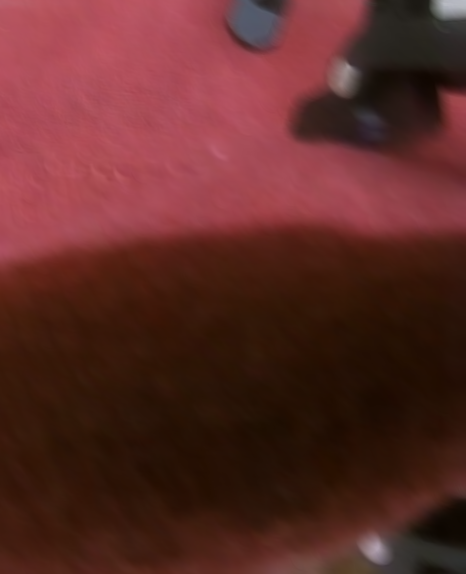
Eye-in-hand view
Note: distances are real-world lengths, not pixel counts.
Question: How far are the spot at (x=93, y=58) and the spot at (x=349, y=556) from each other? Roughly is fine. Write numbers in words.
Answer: Nineteen centimetres.

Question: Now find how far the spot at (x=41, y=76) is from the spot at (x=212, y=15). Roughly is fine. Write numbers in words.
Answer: Seven centimetres.

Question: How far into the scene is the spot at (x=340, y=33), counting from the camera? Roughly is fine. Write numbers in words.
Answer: Fourteen centimetres.

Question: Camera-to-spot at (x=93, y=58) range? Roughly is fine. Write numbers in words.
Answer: Thirteen centimetres.

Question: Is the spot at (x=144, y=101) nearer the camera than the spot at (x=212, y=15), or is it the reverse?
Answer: The spot at (x=144, y=101).

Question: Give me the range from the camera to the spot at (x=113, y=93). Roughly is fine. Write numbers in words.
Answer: Twelve centimetres.

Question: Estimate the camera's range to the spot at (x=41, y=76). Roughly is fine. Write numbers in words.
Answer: Twelve centimetres.

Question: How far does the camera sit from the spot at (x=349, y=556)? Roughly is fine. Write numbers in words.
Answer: Fourteen centimetres.

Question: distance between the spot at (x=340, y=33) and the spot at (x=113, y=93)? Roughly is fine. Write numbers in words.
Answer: Nine centimetres.

